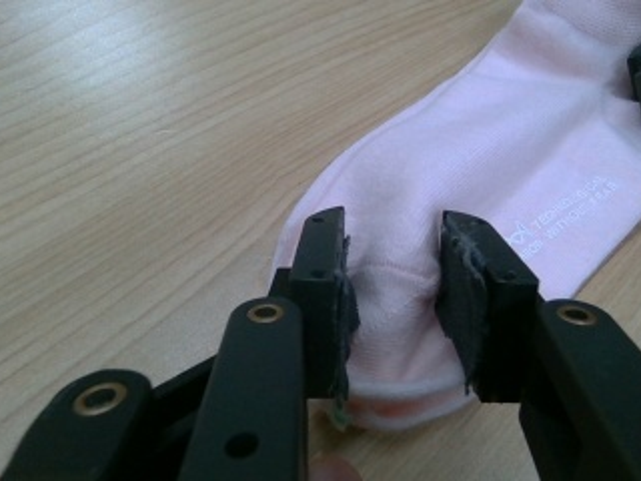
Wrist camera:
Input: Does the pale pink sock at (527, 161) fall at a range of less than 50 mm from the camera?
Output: nope
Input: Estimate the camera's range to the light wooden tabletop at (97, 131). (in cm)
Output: roughly 13.2 cm
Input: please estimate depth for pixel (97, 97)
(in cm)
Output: roughly 13.8 cm
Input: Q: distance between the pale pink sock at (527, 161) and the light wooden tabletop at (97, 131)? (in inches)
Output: roughly 4.9 in
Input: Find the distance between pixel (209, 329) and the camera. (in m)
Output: roughly 0.105 m
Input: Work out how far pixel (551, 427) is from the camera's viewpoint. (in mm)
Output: roughly 64 mm
